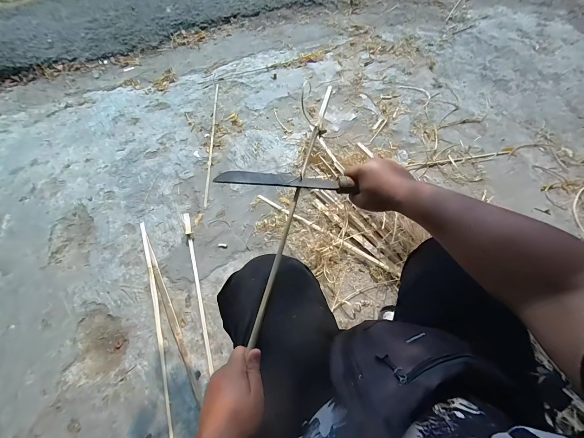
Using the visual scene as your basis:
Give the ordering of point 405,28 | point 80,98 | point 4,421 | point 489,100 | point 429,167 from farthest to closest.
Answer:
point 405,28 → point 80,98 → point 489,100 → point 429,167 → point 4,421

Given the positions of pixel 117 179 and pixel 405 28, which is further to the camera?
pixel 405 28

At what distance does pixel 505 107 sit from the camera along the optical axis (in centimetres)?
120.7

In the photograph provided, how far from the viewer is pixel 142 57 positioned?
1619 millimetres

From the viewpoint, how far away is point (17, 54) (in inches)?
62.70

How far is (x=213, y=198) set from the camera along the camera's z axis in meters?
1.069

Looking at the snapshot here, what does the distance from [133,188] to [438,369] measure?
1.191 m

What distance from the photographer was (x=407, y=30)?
1.613m

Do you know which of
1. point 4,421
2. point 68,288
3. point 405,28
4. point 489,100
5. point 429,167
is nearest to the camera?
point 4,421

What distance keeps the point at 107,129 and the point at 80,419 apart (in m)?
1.202

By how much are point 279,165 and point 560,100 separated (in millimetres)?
1309

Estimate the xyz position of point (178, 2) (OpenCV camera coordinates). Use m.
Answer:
(-0.752, -1.432, 1.765)

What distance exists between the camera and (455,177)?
104.4cm

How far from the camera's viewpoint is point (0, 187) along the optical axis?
114.3 centimetres

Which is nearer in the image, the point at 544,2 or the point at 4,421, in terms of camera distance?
the point at 4,421

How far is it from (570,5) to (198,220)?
2472 millimetres

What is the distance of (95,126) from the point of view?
133.1cm

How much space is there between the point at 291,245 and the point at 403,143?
66.3 cm

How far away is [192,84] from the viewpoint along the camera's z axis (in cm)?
149.9

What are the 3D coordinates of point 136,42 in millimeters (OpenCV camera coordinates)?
(-962, -1091, 1654)

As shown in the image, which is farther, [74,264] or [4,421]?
[74,264]

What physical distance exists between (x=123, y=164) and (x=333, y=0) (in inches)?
66.60

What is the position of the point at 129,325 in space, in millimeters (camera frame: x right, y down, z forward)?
(-498, 327, 821)
